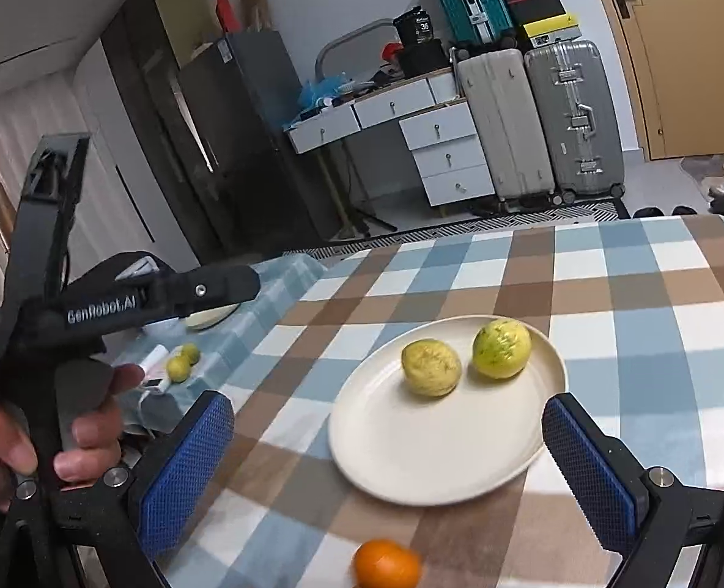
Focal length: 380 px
Q: Tell me how far it is between the white plate at pixel (x=432, y=458) and the surface at (x=195, y=530). Use millimetres.
A: It comes to 234 mm.
Q: Identify the one closer to the camera: the surface at (x=556, y=587) or the white plate at pixel (x=432, y=458).
A: The surface at (x=556, y=587) is closest.
Q: Camera-wise, the surface at (x=195, y=530) or the surface at (x=315, y=222), which is closer?
A: It's the surface at (x=195, y=530).
